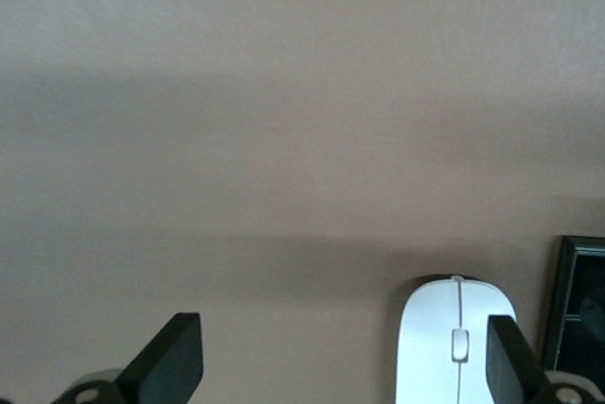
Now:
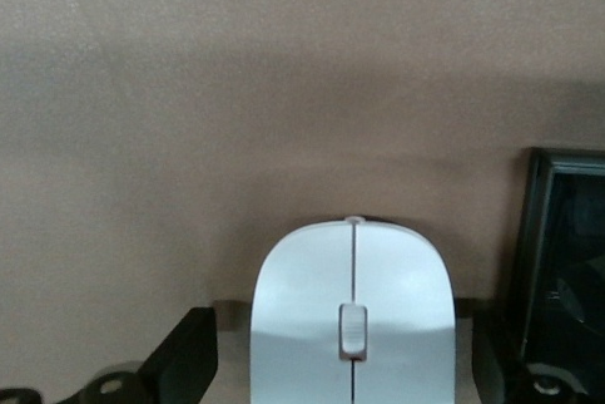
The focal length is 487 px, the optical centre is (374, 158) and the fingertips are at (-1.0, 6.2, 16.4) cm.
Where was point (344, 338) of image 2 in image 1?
[455, 349]
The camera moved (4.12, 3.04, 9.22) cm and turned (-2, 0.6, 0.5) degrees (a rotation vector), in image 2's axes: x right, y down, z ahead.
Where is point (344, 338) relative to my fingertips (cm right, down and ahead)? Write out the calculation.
Same point in image 1: (455, 349)
Lens distortion: small
With the camera's turn undone = (455, 349) rotated by (2, -0.6, -0.5) degrees = (450, 329)
Shift in x = 450 - 344 = 106 px
Pixels from centre = 450 - 374 = 76 px
Depth = (focal length · move right - pixels from centre · move ahead) / shift = (487 · 4.12 - 76 · 9.22) / 106 = (2006.44 - 700.72) / 106 = 1305.72 / 106 = 12.3 cm
Right of the camera = (x - centre x) · depth / focal length = (344 - 374) · 12.3 / 487 = -0.8 cm
Down from the camera = (y - centre y) · depth / focal length = (338 - 158) · 12.3 / 487 = 4.5 cm
Offset = (right, down, depth) - fingertips = (-0.8, 4.5, 12.3) - (-1.0, 6.2, 16.4) = (0.2, -1.7, -4.1) cm
Would closing now pinch that exact spot? no
